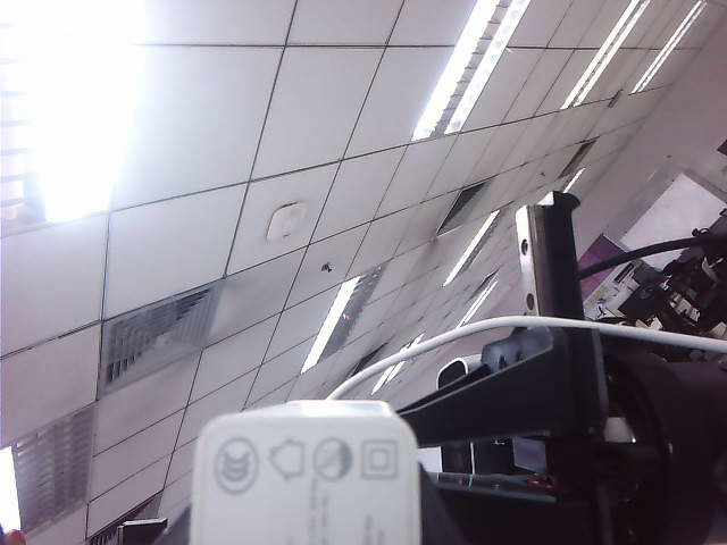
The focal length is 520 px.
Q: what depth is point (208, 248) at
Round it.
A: 2.3 m.
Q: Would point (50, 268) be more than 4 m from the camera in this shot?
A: No.
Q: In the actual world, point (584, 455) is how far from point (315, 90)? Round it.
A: 2.1 m.
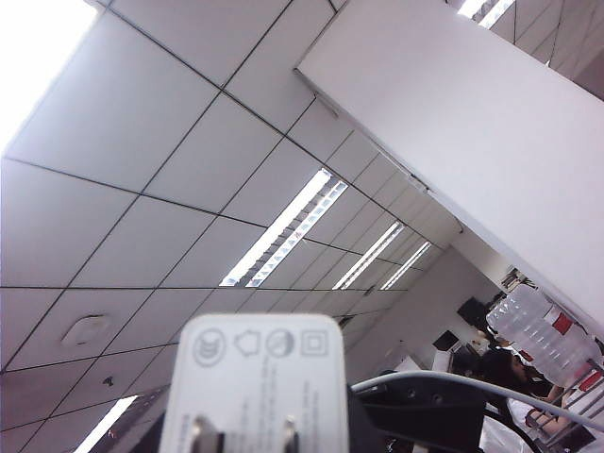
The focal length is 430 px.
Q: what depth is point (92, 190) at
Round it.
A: 1.7 m.
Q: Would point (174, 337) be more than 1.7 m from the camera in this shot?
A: Yes.
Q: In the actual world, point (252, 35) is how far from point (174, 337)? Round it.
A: 2.2 m.
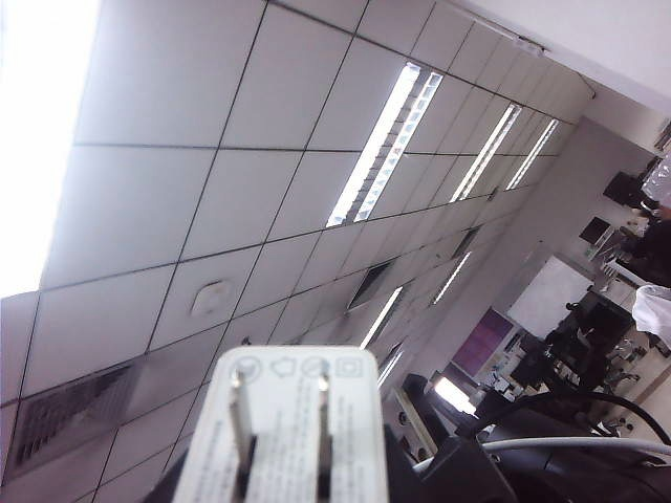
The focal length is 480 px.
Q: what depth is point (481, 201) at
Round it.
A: 5.7 m.
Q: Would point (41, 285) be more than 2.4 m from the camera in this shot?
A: No.
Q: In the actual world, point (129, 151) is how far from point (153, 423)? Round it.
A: 2.0 m.
